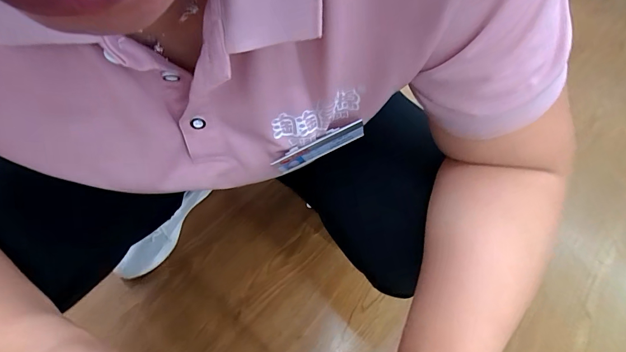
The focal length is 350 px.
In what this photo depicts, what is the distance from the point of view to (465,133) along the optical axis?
25.1 centimetres

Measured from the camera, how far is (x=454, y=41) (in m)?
0.193

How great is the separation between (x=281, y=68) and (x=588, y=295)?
691 millimetres

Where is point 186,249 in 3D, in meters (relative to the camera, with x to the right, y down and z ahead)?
(-0.240, 0.140, 0.658)

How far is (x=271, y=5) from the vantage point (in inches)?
6.92

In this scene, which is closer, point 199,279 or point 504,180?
point 504,180

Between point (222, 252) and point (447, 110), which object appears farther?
point (222, 252)

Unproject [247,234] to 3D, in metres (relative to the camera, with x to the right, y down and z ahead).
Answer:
(-0.127, 0.111, 0.667)

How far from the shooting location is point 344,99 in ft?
0.873

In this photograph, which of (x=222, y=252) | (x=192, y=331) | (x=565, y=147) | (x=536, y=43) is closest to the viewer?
(x=536, y=43)

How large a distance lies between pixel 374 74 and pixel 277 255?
1.576 ft

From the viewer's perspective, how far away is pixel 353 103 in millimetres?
268

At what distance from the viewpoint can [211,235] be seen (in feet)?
2.189

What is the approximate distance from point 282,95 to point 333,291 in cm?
46.0

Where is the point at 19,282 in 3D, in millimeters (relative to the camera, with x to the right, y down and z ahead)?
(-200, 73, 236)

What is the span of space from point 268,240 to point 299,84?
0.466 meters

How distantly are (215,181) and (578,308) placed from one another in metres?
0.648

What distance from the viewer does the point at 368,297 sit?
0.605 meters

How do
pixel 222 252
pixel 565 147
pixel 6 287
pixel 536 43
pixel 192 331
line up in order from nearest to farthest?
pixel 536 43 → pixel 6 287 → pixel 565 147 → pixel 192 331 → pixel 222 252

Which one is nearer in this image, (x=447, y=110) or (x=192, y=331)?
(x=447, y=110)

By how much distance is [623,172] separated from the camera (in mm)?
784

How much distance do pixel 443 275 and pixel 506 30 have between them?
16.3 cm

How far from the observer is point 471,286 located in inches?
9.28
